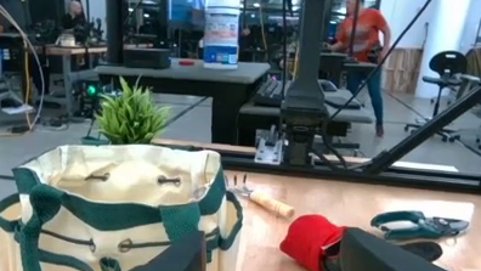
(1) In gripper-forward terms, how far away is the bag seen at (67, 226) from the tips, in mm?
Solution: About 137 millimeters along the axis.
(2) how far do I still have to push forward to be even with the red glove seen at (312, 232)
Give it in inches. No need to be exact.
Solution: 11 inches ahead.
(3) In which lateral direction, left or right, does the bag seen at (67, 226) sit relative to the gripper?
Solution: From what I can see, left.
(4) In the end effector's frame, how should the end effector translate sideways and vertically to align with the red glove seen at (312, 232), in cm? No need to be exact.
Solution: Shift 8 centimeters right and 15 centimeters down.
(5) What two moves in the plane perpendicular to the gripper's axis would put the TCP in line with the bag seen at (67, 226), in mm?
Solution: Move the gripper 122 millimeters left and 67 millimeters down.
